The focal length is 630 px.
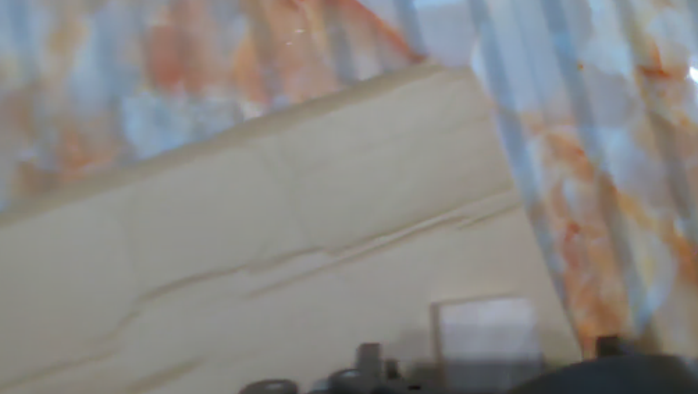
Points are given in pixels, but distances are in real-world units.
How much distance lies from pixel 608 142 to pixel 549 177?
0.043 m

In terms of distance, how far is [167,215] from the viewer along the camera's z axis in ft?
1.198

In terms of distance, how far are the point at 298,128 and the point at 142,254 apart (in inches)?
4.46

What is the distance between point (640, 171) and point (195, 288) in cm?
27.3

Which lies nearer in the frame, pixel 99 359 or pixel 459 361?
pixel 459 361

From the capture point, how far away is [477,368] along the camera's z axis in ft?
0.998

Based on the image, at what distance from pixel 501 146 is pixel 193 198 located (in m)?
0.182

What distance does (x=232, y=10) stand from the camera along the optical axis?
1.282ft

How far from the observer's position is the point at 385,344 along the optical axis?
35.4 cm

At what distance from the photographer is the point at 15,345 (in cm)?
35.6

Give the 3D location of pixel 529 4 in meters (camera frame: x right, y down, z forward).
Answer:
(0.113, -0.121, 0.392)

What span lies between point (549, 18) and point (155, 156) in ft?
0.838

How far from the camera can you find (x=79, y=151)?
1.239 feet

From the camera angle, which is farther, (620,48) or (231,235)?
(620,48)

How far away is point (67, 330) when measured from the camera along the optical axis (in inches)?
14.04

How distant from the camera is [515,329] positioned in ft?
1.006

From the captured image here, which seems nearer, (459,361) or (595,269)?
(459,361)

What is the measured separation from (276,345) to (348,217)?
0.271 feet

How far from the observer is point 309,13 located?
15.38 inches

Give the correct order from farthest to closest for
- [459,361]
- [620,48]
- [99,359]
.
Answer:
[620,48] → [99,359] → [459,361]

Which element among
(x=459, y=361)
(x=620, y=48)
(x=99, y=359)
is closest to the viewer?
(x=459, y=361)

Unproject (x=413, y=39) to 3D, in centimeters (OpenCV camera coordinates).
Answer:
(4.0, -9.7, 38.8)

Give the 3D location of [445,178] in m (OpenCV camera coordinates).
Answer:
(0.057, -0.011, 0.367)
